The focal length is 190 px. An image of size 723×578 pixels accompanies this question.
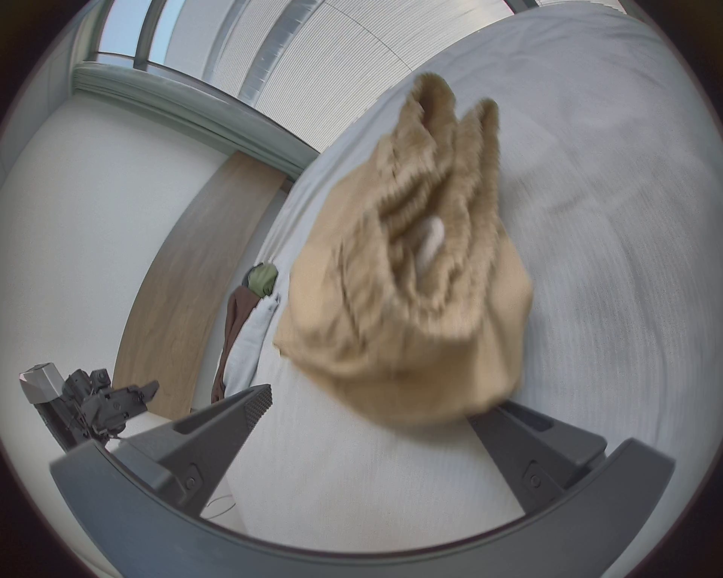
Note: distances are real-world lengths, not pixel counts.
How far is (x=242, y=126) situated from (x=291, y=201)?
58.8 cm

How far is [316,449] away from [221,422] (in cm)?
12.7

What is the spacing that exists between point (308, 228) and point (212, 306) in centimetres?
70.9

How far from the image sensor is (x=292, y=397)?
19.6 centimetres

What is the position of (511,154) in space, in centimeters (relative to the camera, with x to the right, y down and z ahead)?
(10.2, -9.1, 9.4)

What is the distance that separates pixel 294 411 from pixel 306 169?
128.2cm

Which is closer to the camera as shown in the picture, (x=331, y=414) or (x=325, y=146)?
(x=331, y=414)

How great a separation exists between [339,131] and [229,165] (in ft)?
2.27

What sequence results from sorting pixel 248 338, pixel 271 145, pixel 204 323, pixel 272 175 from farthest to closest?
1. pixel 272 175
2. pixel 271 145
3. pixel 204 323
4. pixel 248 338

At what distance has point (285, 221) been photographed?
2.180 feet

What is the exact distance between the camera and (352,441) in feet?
0.38

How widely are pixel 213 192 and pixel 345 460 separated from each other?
1.27 metres

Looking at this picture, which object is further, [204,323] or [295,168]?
[295,168]

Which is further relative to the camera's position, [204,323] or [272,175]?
[272,175]

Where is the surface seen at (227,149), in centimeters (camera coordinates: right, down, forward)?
(-86.3, -90.3, 93.3)

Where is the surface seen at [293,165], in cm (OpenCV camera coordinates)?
(-42.9, -78.3, 107.2)

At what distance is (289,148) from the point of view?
96.4 centimetres

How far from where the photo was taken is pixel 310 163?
1.06m

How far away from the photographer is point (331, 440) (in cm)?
12.8

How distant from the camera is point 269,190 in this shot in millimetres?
1060

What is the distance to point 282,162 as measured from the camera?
1.04 m

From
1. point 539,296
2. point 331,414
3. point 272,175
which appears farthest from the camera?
point 272,175

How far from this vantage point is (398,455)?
8.7 centimetres
